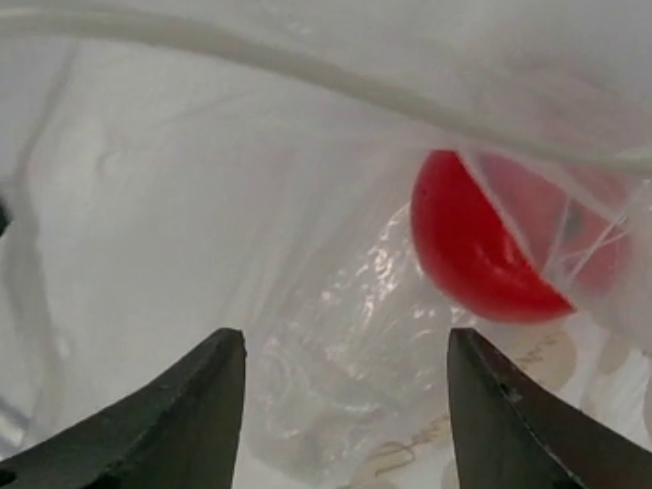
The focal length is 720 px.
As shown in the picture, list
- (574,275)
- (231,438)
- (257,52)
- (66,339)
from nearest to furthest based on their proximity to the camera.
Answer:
(231,438) < (574,275) < (257,52) < (66,339)

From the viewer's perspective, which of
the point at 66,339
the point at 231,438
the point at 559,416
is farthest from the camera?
the point at 66,339

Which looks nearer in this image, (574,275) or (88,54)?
(574,275)

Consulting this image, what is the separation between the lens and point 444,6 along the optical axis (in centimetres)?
28.8

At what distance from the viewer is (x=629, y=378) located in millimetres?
286

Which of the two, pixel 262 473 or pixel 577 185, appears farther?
pixel 262 473

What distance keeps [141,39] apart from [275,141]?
0.075m

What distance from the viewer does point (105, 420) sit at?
9.6cm

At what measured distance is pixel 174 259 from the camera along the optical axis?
327mm

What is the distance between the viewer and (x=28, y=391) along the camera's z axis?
35.5cm

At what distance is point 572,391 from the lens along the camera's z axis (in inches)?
11.42

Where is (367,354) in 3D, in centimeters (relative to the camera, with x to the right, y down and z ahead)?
(1.8, 4.7, 30.8)

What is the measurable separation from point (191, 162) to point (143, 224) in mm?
37

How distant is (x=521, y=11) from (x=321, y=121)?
9.2 centimetres

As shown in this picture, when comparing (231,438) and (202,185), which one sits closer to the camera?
(231,438)

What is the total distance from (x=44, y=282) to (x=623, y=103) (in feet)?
0.884

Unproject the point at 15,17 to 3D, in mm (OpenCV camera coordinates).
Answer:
(-141, -103, 330)

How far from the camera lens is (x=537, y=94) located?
28.3 cm

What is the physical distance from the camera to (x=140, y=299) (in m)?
0.335

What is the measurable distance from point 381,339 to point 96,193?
146mm

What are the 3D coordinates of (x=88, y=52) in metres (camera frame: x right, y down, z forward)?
(-0.106, -0.086, 0.325)

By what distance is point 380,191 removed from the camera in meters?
0.301

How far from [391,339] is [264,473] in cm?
8.8
